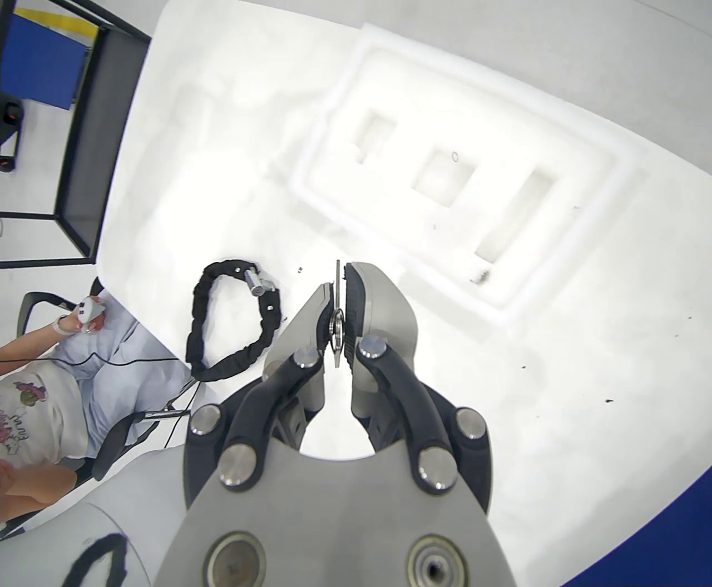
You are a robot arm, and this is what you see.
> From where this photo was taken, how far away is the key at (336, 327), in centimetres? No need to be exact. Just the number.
11
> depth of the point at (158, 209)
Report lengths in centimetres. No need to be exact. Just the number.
48
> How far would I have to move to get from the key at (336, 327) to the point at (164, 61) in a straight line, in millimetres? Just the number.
623
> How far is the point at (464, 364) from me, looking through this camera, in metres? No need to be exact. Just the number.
0.32
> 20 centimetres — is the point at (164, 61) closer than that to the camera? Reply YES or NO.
NO
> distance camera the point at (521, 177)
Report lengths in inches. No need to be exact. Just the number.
10
